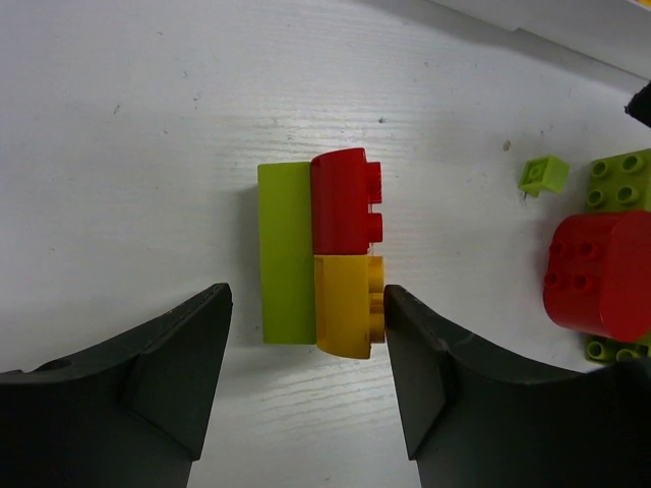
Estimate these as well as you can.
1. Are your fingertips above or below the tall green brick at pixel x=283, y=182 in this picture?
below
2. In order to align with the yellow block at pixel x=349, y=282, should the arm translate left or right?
right
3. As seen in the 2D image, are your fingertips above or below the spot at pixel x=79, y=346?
above
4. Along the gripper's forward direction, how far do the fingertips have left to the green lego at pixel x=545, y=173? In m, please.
around 0.068 metres
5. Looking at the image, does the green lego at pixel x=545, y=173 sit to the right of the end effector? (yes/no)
yes
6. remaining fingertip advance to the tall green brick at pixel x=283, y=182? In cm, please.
around 2.1 centimetres
